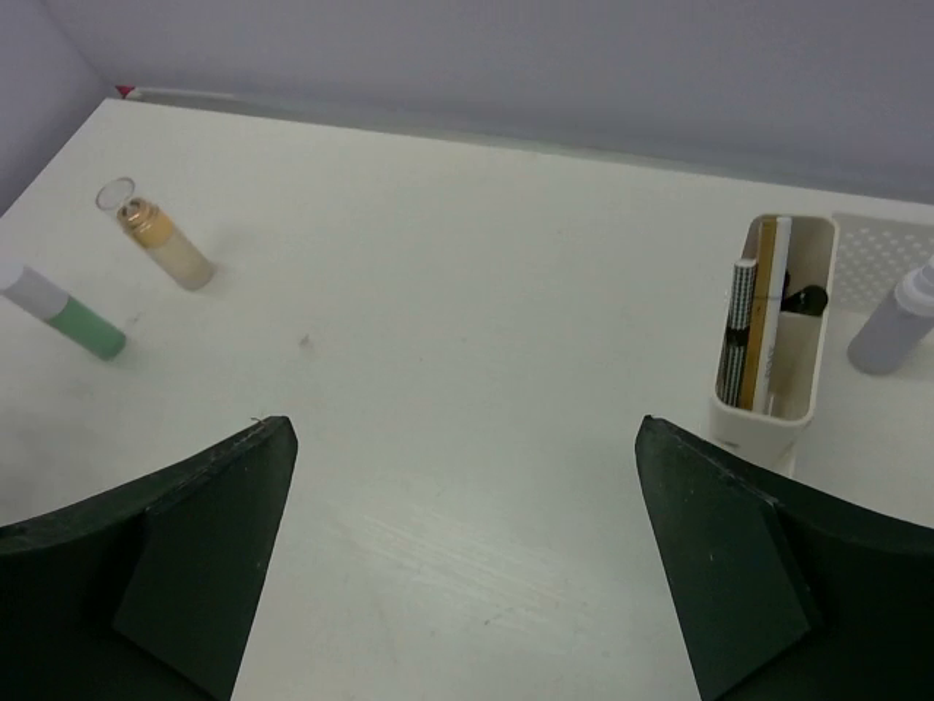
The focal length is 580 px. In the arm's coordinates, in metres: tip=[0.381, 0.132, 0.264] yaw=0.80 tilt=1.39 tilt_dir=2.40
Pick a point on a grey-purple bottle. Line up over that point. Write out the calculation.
Grey-purple bottle: at (899, 322)
Where the gripper would land: (543, 582)
Error right in the image: about 0.230 m
Error up in the image: about 0.131 m
Image right, in the arm's axes = (cos(yaw), sin(yaw)) = (cos(0.80), sin(0.80)) = (0.697, 0.717)
Image up, in the arm's axes = (-sin(yaw), cos(yaw)) = (-0.717, 0.697)
Move = error right * image right + error up * image up = 0.230 * (0.697, 0.717) + 0.131 * (-0.717, 0.697) = (0.066, 0.256) m
New position = tip + move = (0.381, 0.132) + (0.066, 0.256) = (0.447, 0.388) m
Distance to move = sqrt(0.066^2 + 0.256^2) = 0.264 m
Lined up already (within 0.02 m)? 0.264 >= 0.02, so no
